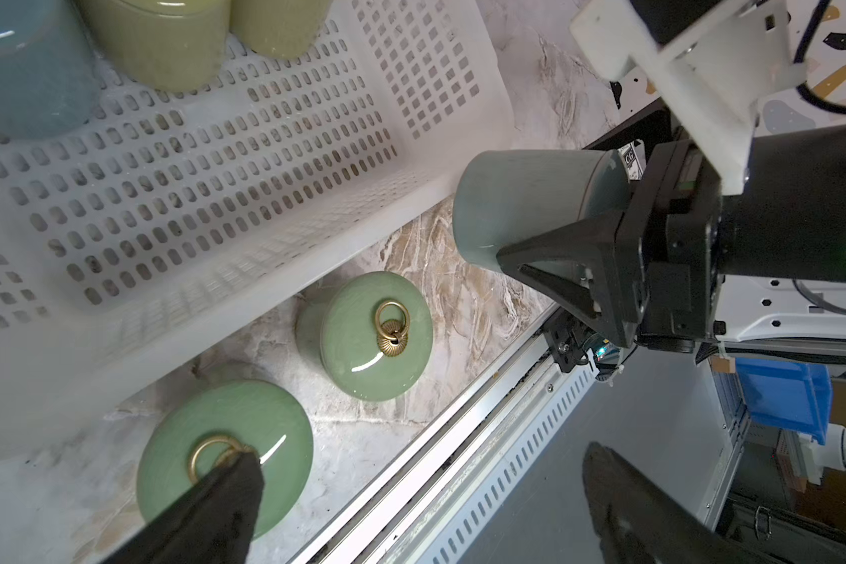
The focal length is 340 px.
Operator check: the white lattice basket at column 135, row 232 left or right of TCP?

That's left.

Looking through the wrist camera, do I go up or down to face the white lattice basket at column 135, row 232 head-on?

Up from the camera's view.

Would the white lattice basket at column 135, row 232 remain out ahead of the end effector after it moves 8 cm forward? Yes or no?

Yes

